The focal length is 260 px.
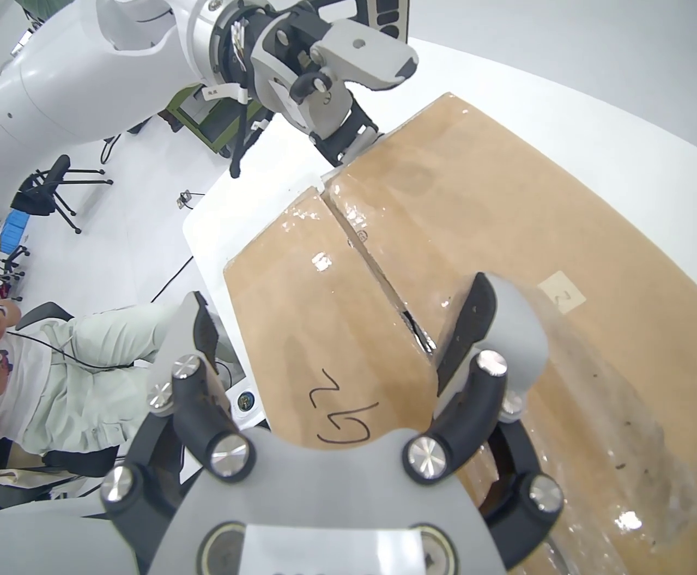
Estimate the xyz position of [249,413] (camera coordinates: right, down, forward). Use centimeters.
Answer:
(-24.9, 31.3, 63.0)

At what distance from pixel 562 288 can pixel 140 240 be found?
228.6cm

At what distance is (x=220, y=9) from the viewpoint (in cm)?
14.6

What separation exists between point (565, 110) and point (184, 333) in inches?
18.32

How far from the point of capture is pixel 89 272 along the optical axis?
1.893m

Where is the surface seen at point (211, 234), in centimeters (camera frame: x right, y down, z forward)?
(-28.5, -10.7, 51.3)

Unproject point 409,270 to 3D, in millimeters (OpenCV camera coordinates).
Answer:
(37, -10, 163)

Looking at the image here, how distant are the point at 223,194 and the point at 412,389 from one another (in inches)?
21.57

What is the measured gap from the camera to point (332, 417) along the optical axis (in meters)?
0.159

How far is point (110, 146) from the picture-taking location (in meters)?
2.395

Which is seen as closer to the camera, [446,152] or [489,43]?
[446,152]

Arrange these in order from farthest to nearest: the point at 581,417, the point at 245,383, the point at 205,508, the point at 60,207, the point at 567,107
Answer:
the point at 60,207 → the point at 245,383 → the point at 567,107 → the point at 581,417 → the point at 205,508

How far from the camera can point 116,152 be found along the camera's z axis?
2326mm

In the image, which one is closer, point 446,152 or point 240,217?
point 446,152

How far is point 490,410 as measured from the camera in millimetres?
68

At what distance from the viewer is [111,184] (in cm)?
217.6

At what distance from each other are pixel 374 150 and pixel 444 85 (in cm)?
28.7

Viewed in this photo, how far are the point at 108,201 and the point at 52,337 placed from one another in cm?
217.9

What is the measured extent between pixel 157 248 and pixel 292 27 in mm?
1961

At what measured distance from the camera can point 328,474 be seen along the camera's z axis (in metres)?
0.056

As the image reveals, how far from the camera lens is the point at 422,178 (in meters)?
0.176

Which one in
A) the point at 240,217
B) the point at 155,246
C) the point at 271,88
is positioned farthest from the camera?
the point at 155,246

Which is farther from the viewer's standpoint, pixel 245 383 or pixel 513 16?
pixel 513 16
